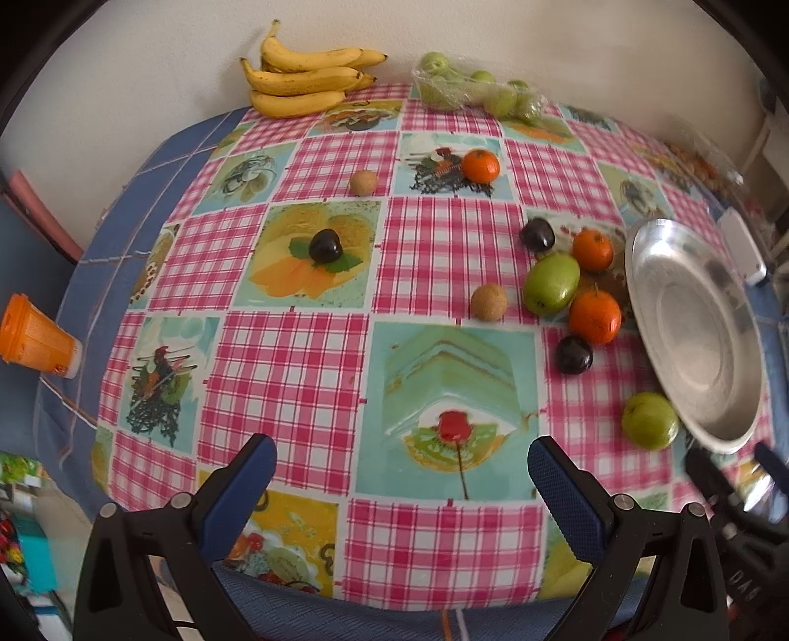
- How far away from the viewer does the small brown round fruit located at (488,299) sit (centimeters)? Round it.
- Roughly 19 cm
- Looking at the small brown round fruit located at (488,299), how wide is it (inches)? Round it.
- Roughly 1 in
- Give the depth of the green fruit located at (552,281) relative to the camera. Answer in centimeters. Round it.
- Roughly 18 cm
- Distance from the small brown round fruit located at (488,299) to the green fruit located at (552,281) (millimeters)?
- Roughly 45 mm
